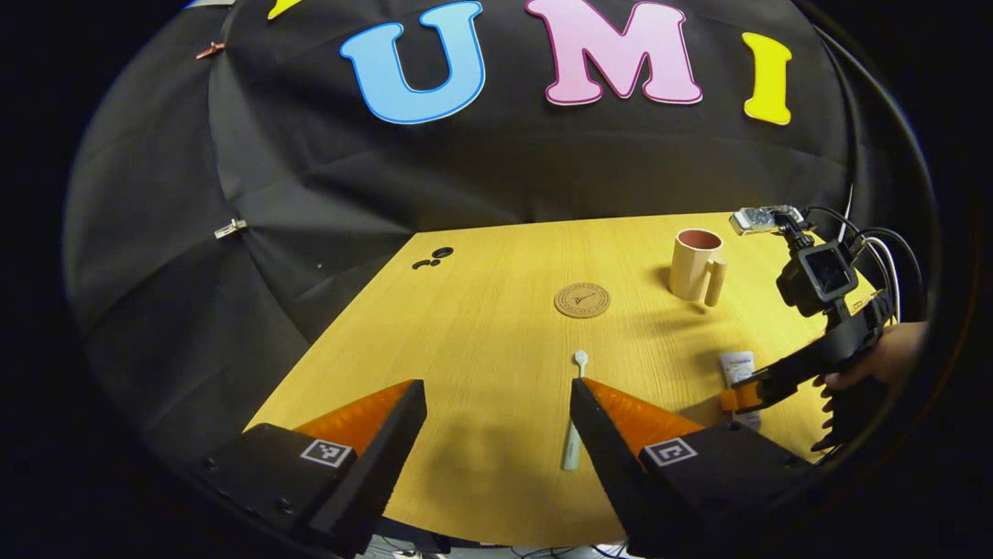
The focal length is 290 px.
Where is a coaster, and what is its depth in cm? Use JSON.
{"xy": [582, 301], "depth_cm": 43.5}
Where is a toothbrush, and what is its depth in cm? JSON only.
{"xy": [571, 452], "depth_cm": 21.7}
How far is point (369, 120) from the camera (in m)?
0.579
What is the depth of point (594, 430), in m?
0.103
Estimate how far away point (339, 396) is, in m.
0.316
